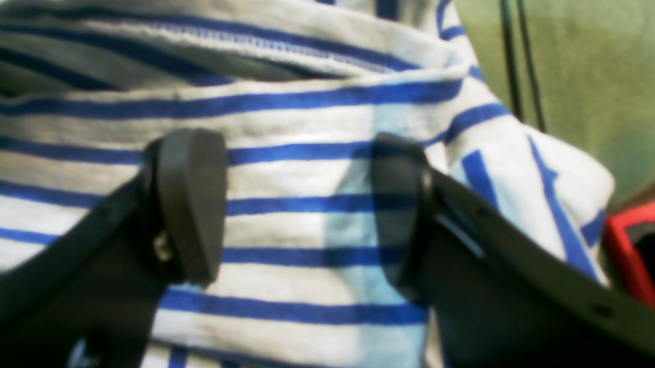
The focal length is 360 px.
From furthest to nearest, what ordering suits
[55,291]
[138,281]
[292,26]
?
[292,26], [138,281], [55,291]

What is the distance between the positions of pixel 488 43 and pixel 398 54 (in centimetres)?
5.2

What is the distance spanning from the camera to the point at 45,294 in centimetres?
5.4

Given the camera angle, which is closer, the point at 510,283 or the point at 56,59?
the point at 510,283

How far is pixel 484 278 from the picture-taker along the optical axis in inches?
2.76

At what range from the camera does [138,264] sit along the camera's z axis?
7.9 centimetres

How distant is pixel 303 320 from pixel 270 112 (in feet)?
0.212

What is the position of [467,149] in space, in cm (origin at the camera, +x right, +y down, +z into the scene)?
(3.7, -0.9, 10.2)

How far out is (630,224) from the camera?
11.9 centimetres

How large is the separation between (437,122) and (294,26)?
5.1 cm

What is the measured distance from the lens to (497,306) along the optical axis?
68 mm

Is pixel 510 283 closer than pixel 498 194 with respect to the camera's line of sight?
Yes

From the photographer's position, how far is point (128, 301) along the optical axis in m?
0.074

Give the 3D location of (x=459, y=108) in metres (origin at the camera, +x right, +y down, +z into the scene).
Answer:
(0.037, -0.021, 0.105)

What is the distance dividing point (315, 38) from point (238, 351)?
0.322 ft

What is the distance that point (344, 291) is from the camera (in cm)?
11.3

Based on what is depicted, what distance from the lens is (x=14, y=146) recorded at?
0.399 feet

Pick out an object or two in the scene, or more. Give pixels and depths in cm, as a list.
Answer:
- red clamp (628, 243): 11.8 cm
